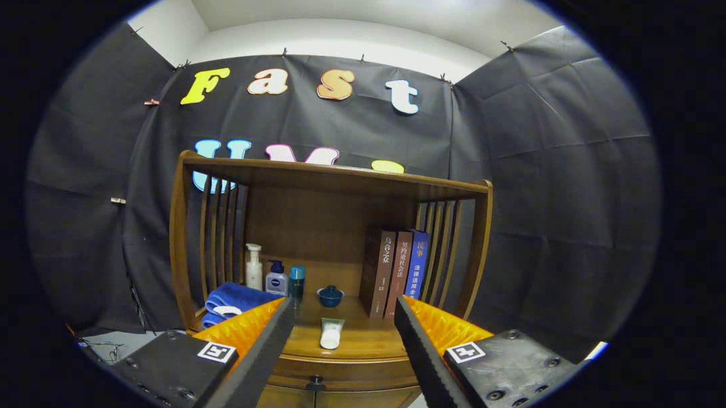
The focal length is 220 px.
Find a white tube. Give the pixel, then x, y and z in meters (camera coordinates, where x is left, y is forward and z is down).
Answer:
(331, 333), at (0.060, 0.375, 0.304)

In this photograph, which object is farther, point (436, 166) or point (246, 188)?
point (436, 166)

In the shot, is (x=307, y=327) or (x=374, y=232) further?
(x=374, y=232)

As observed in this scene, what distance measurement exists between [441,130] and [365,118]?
1.396 feet

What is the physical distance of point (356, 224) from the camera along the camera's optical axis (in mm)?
665

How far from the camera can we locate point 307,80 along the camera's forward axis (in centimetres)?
97.4

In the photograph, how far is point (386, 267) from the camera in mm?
507

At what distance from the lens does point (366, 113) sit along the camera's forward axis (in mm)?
1021

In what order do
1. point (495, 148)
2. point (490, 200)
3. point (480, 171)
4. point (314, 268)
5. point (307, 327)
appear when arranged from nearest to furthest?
point (490, 200)
point (307, 327)
point (314, 268)
point (495, 148)
point (480, 171)

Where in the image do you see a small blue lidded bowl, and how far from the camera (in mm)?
(330,295), 535 mm

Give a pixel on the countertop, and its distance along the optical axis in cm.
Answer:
[375, 343], 37.8 cm

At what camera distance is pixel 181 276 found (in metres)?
0.27

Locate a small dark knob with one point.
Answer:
(315,383)

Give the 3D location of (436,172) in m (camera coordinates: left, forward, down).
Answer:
(-0.377, 1.079, -0.189)

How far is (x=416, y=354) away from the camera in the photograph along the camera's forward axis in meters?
0.08

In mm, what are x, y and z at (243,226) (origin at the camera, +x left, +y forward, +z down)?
(357, 587, 75)

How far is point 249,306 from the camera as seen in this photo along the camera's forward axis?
366mm

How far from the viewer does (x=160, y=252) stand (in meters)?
0.80

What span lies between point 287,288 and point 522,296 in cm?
87.0

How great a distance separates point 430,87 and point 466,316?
1333mm

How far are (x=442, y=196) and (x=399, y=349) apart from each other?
39.5 cm

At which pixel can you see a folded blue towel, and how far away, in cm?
(232, 298), 36.5 cm
